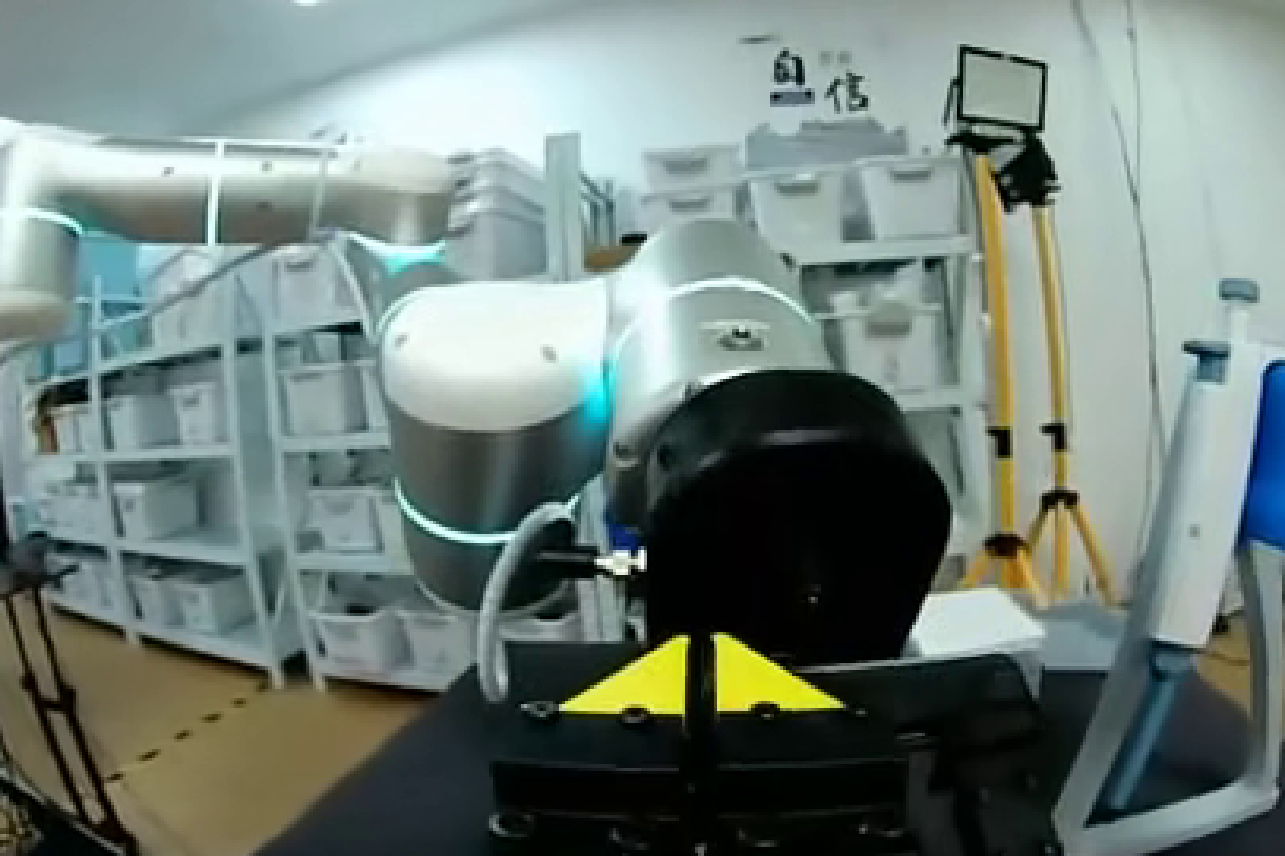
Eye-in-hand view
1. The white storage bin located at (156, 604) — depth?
2229 mm.
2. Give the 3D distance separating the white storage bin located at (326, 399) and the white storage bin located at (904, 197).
1934 mm.
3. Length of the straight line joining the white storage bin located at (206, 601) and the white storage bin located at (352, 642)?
950 mm.
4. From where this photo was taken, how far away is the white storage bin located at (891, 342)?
1744 mm.
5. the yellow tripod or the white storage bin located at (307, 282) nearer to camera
The yellow tripod.
